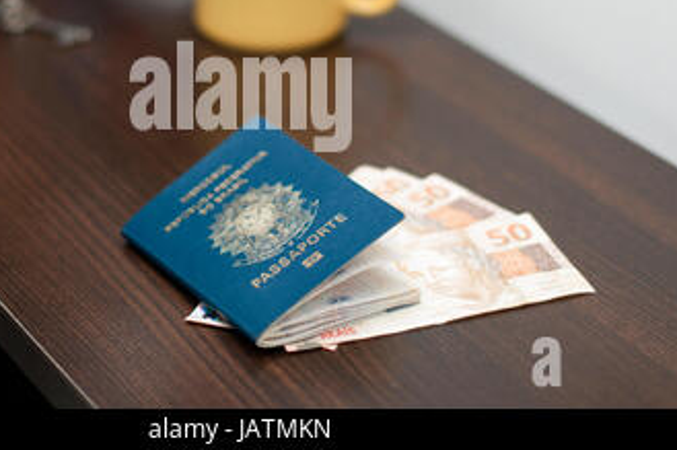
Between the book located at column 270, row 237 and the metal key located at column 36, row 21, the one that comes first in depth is the book.
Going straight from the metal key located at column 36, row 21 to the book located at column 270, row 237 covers 23.0cm.
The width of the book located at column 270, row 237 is 7.8cm.
